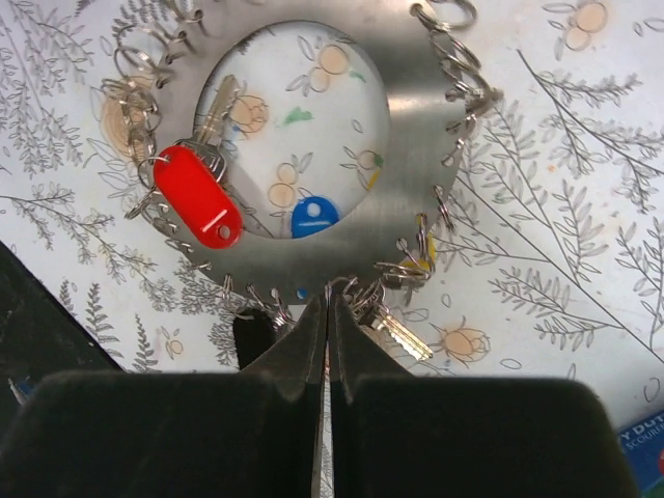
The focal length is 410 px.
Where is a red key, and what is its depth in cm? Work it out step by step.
Pixel: (183, 178)
Edge pixels: (162, 151), (233, 243)
Apparent span = √((233 − 162)² + (243 − 151)²) = 116 px
True span ≈ 5.0 cm
Distance from the camera = focal length × true span / apparent span = 410 × 5.0 / 116 = 17.7 cm
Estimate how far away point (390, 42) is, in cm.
15.8
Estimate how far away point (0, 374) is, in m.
0.25
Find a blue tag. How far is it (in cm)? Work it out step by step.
Pixel: (314, 213)
Edge pixels: (292, 223), (334, 206)
Apparent span = √((334 − 292)² + (223 − 206)²) = 45 px
True span ≈ 2.0 cm
Distance from the camera = focal length × true span / apparent span = 410 × 2.0 / 45 = 18.2 cm
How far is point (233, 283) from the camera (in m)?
0.20
